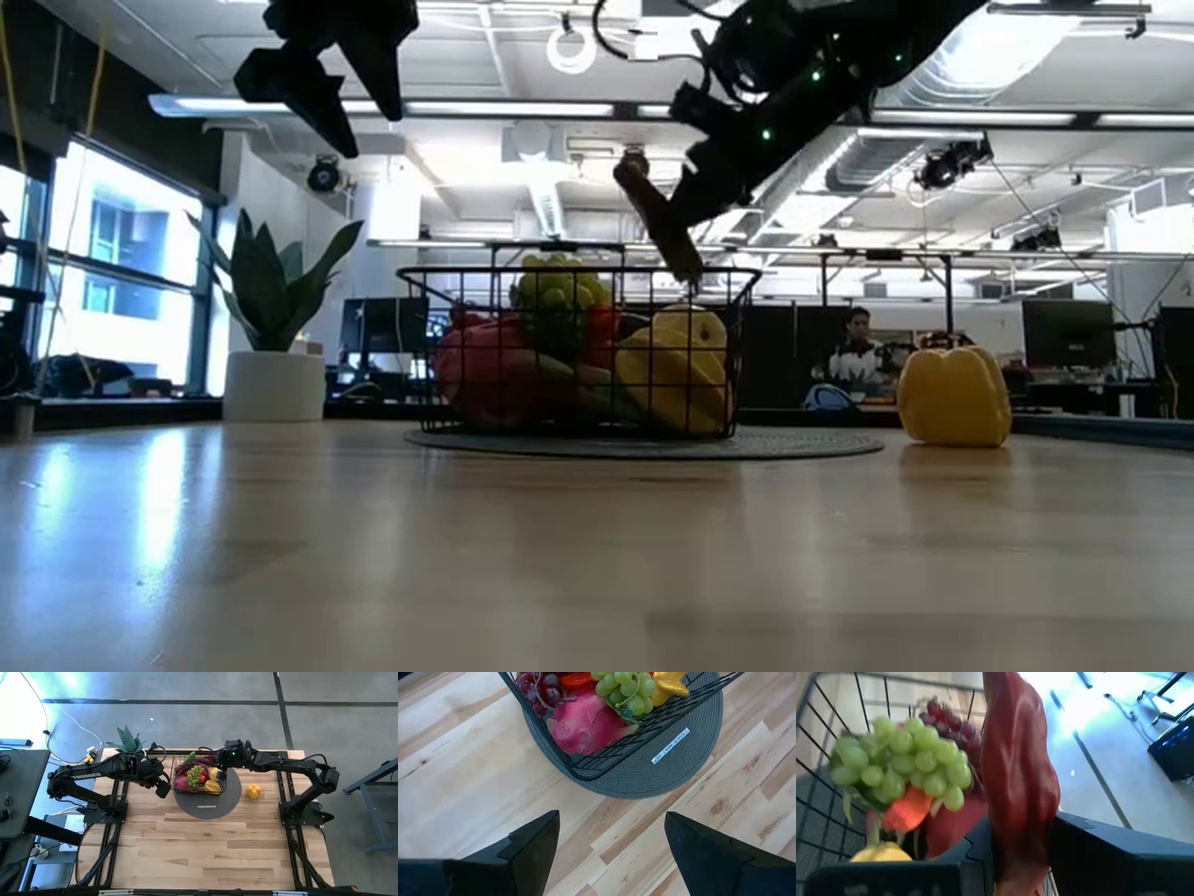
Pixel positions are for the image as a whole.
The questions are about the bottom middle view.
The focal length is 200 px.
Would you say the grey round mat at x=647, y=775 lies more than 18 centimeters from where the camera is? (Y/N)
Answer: Y
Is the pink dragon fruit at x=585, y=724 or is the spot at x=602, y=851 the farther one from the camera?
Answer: Looks like the spot at x=602, y=851.
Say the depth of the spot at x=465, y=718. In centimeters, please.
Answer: Its depth is about 30.1 centimeters.
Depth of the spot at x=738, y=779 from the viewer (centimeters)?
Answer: The spot at x=738, y=779 sits about 39.0 centimeters away.
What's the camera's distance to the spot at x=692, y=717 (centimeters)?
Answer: It's about 37.7 centimeters away.
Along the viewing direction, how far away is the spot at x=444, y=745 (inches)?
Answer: About 11.5 inches from the camera.
